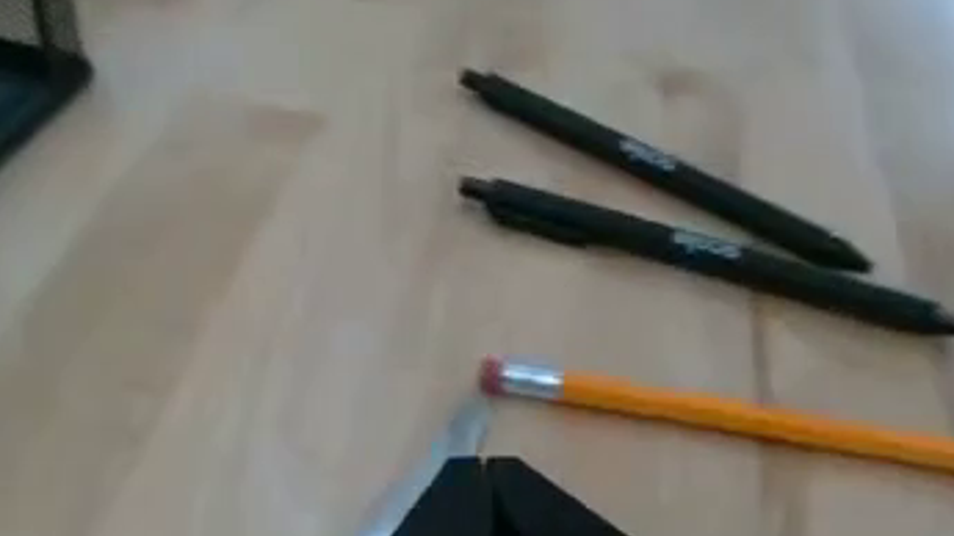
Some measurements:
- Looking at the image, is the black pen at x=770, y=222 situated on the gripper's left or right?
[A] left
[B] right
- [B]
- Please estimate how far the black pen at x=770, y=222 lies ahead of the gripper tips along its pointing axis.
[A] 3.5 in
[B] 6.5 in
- [B]
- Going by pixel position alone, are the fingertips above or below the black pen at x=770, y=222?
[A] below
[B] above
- [A]
